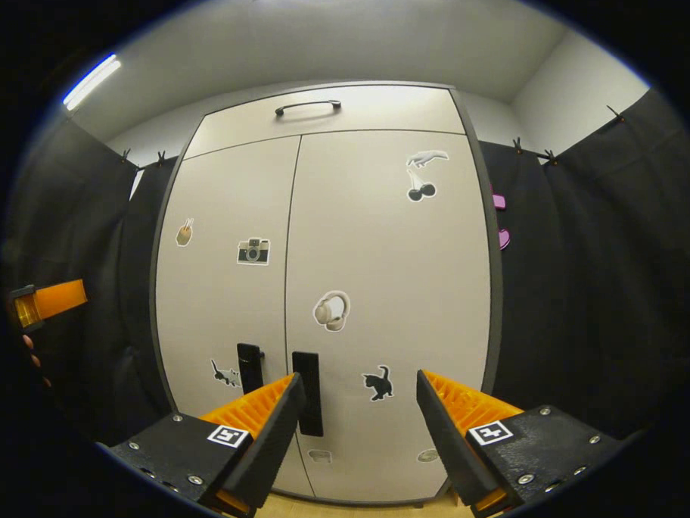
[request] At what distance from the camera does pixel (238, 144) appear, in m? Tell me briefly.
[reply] The camera sees pixel (238, 144) at a depth of 0.357 metres.
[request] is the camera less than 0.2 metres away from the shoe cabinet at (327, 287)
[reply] no
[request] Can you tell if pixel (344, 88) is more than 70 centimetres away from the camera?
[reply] no
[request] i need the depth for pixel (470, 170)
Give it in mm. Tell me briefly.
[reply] Relative to the camera, pixel (470, 170) sits at a depth of 298 millimetres.
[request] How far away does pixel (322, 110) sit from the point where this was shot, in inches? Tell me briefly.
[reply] From where the picture was taken, pixel (322, 110) is about 13.7 inches away.
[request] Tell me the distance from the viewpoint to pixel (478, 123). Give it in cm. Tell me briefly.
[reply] The depth of pixel (478, 123) is 147.5 centimetres.
